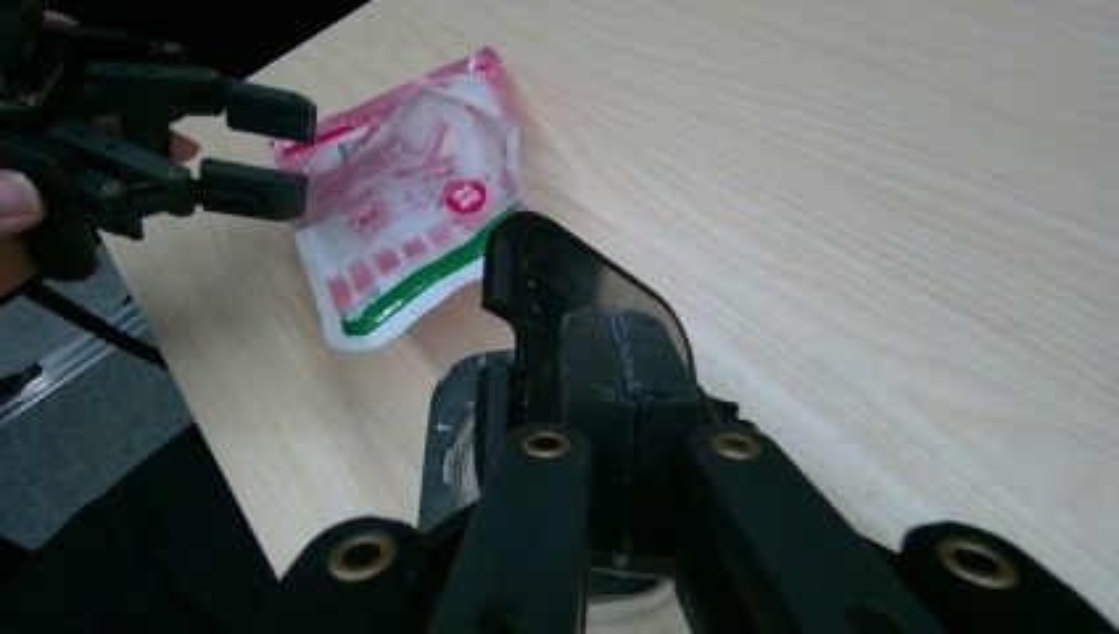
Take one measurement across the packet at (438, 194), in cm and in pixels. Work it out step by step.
Actual span ≈ 11.5 cm
Edges: (301, 254), (519, 159)
Span in the image = √((519 - 301)² + (254 - 159)²) = 238 px
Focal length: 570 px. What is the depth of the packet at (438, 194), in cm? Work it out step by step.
Distance = focal length × actual span / span in the image = 570 × 11.5 / 238 = 27.5 cm
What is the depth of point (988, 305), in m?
0.247
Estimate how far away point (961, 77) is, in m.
0.318
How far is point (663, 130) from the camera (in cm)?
33.7
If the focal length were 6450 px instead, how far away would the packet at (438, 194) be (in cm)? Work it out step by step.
Distance = focal length × actual span / span in the image = 6450 × 11.5 / 238 = 311.7 cm
